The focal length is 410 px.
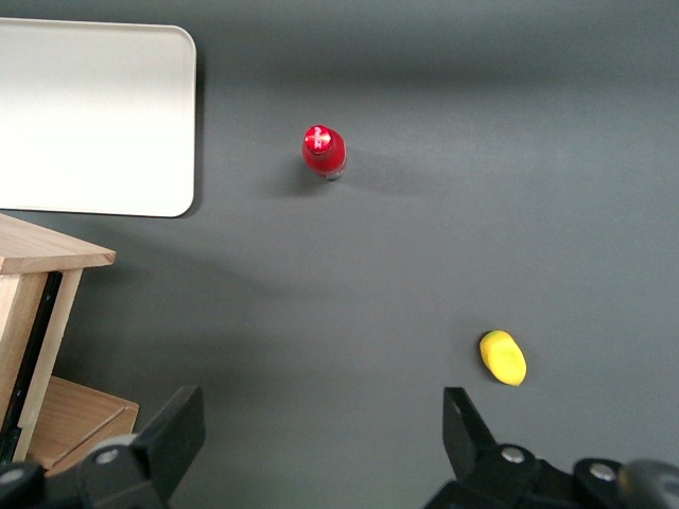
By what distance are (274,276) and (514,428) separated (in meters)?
0.443

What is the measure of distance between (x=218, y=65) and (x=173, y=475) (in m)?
0.597

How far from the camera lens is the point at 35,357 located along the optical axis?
1.303 feet

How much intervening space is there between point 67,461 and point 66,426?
5.9 centimetres

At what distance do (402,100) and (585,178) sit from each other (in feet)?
0.958

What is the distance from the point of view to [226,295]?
622 millimetres

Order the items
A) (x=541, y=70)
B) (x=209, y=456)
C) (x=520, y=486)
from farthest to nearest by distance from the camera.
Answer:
(x=209, y=456), (x=541, y=70), (x=520, y=486)

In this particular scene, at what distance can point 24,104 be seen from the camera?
0.599 metres

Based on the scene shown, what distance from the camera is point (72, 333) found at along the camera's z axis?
24.93 inches

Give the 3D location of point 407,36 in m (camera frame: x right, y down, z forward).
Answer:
(0.091, -0.313, 0.581)

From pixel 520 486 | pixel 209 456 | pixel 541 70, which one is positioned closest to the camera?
pixel 520 486

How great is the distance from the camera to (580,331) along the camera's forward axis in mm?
619

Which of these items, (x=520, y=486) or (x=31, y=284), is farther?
(x=31, y=284)

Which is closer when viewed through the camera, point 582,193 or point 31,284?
point 31,284

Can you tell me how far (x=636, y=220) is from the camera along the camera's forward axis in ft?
1.974

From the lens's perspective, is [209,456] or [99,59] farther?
[209,456]

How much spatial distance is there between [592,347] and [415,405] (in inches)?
11.25

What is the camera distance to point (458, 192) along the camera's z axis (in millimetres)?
601

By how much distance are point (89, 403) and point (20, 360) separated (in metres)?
0.261

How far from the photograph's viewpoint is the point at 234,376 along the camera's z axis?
2.079 feet

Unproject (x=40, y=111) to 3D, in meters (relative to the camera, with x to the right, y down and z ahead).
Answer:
(-0.450, -0.213, 0.600)

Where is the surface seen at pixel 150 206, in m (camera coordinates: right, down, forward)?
(-0.291, -0.073, 0.611)

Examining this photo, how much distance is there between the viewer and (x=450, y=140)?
59.4 centimetres
